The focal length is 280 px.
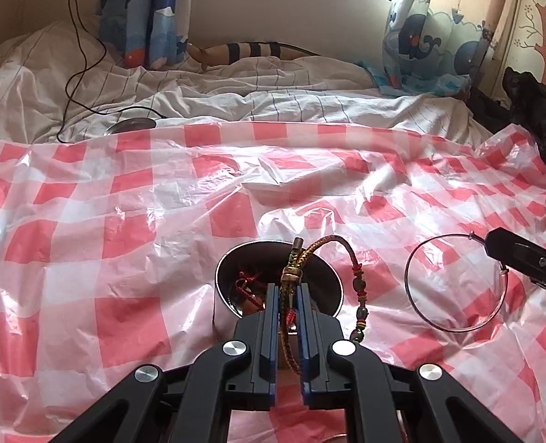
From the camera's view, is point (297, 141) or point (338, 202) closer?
point (338, 202)

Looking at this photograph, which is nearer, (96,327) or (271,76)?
(96,327)

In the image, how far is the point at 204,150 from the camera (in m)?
0.401

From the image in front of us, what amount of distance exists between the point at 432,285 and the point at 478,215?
225 millimetres

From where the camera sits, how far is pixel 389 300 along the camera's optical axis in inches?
9.96

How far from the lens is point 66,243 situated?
223 mm

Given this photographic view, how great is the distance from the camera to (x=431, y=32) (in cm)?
90.1

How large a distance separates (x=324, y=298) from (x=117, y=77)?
0.643 m

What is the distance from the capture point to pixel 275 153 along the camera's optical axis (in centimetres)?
42.9

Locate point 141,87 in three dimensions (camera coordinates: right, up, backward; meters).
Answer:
(-0.313, 0.316, -0.570)

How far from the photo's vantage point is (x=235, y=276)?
23.1cm

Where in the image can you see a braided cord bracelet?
(315, 249)

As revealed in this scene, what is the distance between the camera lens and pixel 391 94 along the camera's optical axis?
81.1 cm

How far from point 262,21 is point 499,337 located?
1.038 metres

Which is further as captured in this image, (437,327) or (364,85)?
(364,85)

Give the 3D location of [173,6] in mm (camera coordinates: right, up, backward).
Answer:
(-273, 578, -570)

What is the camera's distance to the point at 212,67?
71.7cm

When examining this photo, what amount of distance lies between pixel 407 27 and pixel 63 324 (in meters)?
1.296
